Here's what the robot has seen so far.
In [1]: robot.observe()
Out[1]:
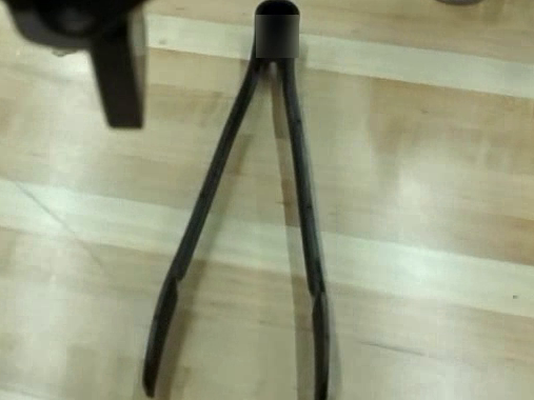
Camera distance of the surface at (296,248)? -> 31.6 cm.
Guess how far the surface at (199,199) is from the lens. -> 31.1 cm.
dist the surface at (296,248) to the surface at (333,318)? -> 3.2 cm.
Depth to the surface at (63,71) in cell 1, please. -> 35.6 cm.
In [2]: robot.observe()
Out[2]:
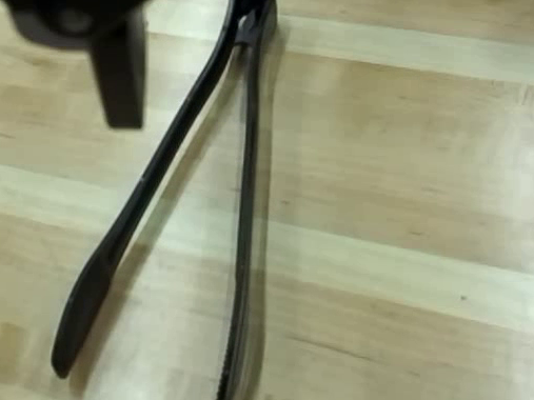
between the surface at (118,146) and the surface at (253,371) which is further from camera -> The surface at (118,146).
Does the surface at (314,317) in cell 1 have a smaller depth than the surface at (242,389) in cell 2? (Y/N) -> N.
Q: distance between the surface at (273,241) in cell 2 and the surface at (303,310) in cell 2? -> 2.7 cm.
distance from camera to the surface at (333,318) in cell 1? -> 30.3 cm.
